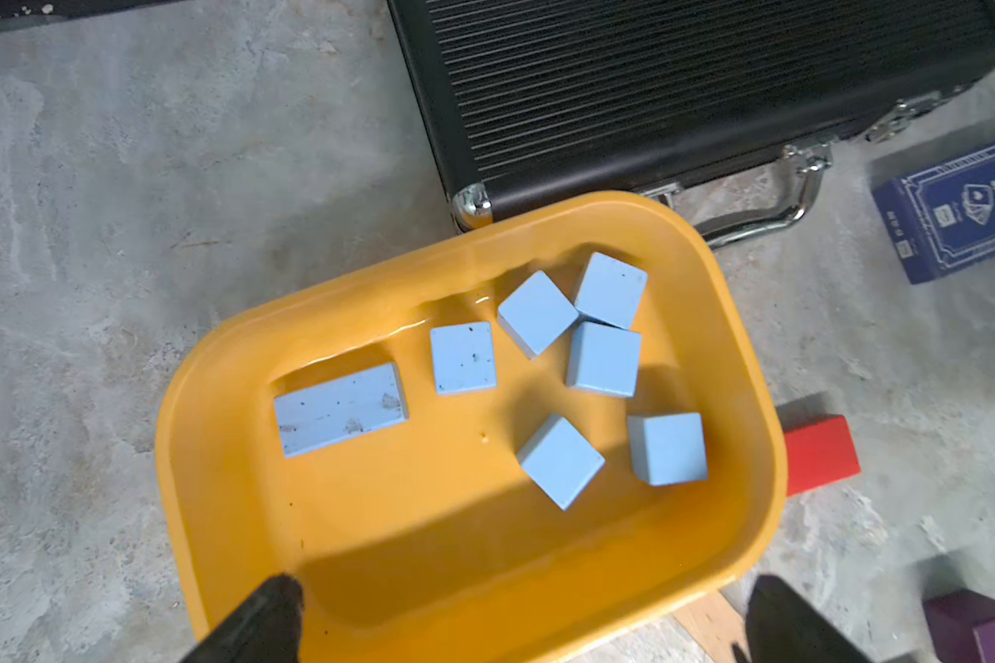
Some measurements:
Hooking the blue building block at (667, 438) and towing it leftward across the picture would take it which way, away from the centre or toward the centre? toward the centre
The blue building block at (667, 438) should sit in the middle of the final image. Adding canvas is not allowed, only trimming: which side, left or right? left
To crop the blue cube at (538, 314) out of the photo while keeping the blue building block at (667, 438), which edge should you trim from: bottom or top? top
